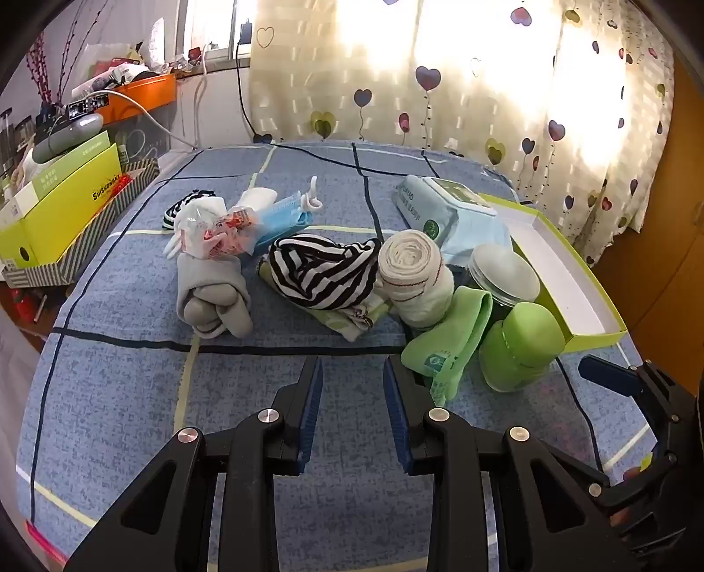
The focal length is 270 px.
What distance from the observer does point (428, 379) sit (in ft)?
0.604

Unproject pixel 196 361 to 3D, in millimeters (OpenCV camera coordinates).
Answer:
(-112, 48, 171)

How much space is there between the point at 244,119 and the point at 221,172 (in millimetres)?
260

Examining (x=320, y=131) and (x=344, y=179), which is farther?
(x=320, y=131)

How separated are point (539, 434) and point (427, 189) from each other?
0.910 ft

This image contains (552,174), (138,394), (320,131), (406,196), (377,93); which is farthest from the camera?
(552,174)

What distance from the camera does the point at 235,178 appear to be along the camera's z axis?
1.217 ft

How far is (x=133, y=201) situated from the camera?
335 millimetres

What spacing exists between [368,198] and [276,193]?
126 millimetres

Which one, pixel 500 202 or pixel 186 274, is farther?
pixel 500 202

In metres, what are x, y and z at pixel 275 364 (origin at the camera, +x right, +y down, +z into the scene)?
(-0.053, 0.049, 0.182)

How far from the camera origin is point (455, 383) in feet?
0.531

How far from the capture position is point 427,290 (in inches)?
6.56

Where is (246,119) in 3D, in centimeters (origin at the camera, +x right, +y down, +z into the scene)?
(-24.6, -41.9, 51.1)

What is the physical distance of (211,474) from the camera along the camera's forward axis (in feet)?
0.197

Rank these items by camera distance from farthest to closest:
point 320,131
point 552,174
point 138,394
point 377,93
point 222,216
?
point 552,174
point 320,131
point 377,93
point 222,216
point 138,394

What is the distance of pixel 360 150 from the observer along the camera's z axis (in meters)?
0.517

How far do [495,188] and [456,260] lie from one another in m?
0.356

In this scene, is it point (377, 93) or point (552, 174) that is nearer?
point (377, 93)

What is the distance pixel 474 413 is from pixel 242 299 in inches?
7.48

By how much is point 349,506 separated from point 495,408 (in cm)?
13.0

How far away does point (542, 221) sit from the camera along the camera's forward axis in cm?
38.8

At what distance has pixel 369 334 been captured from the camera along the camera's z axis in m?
0.210
